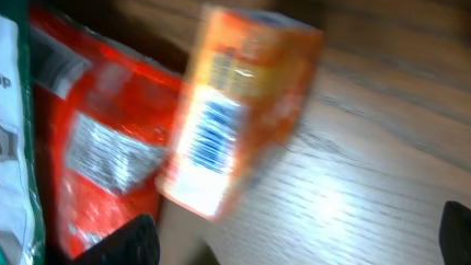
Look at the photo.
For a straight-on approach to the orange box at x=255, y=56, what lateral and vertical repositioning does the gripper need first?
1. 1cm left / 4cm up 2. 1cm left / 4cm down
1.
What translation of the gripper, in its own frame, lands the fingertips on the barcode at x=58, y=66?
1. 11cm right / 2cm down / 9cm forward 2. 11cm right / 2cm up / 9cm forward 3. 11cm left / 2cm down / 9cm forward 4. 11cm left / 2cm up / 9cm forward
4.
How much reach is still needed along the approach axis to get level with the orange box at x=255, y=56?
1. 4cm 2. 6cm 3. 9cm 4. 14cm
1.
